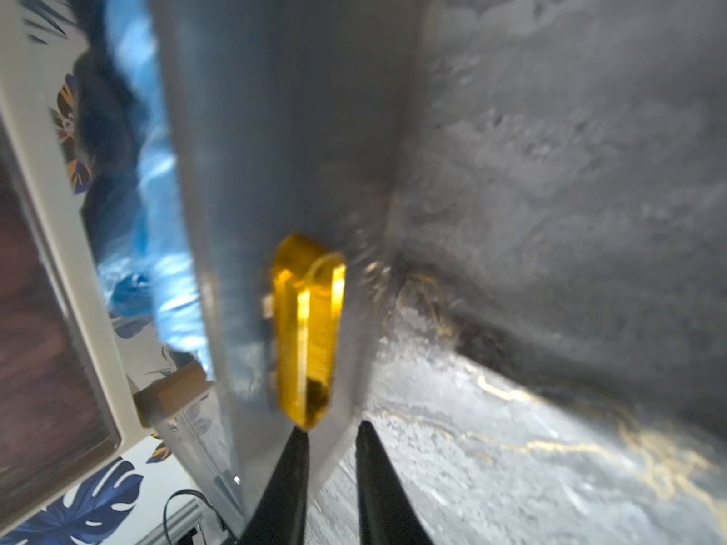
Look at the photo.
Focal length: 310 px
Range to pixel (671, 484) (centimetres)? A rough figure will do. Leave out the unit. 8
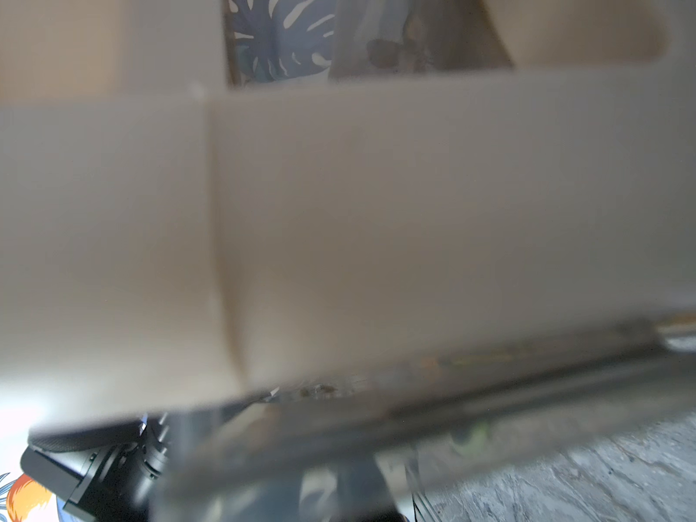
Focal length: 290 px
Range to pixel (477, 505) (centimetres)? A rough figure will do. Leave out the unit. 38
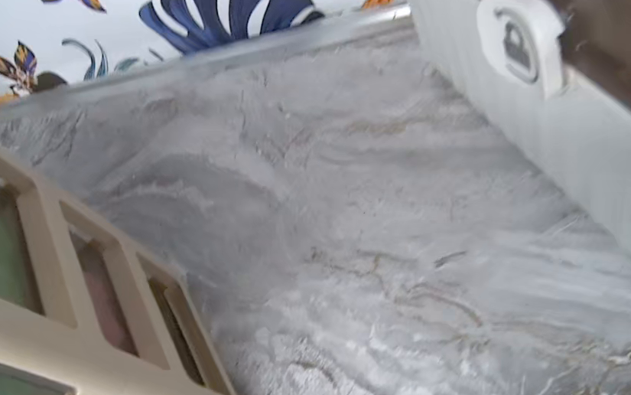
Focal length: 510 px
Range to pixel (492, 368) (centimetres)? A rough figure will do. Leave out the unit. 32
